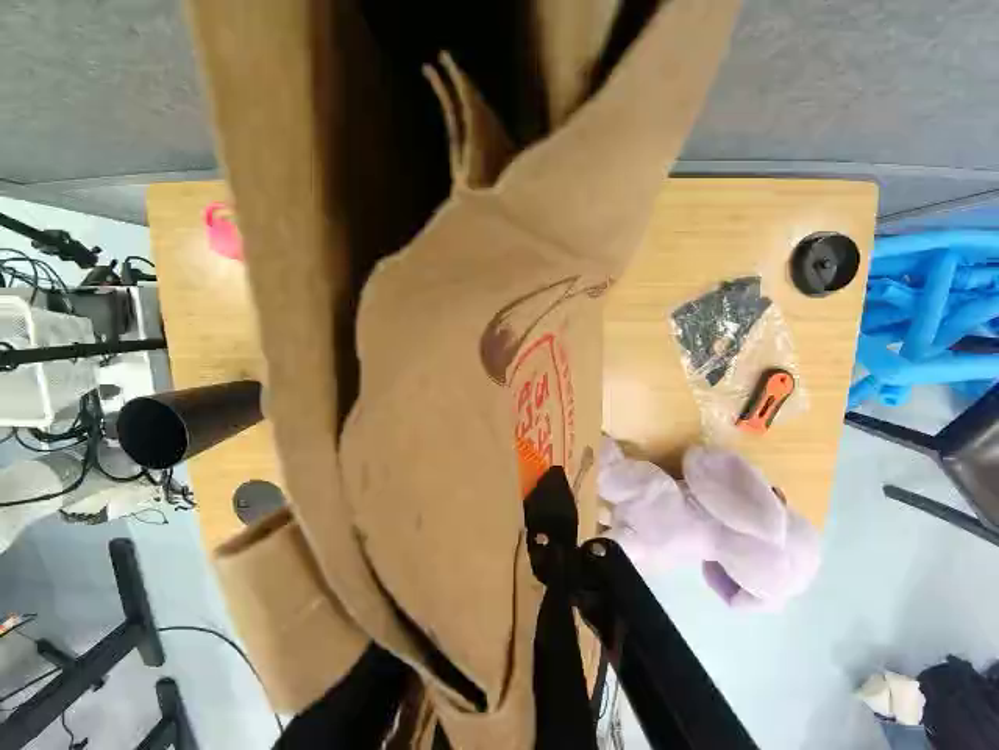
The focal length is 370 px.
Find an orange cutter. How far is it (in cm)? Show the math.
Location: (775, 389)
Edge pixels: (749, 432), (784, 371)
Size in the image = sqrt((784 - 749)^2 + (432 - 371)^2) = 70 px
Real size: about 10.3 cm
Depth = focal length * real size / size in the image = 370 * 10.3 / 70 = 54.4 cm
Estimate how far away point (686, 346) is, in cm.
55.9
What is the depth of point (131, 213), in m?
0.728
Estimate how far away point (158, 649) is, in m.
1.502
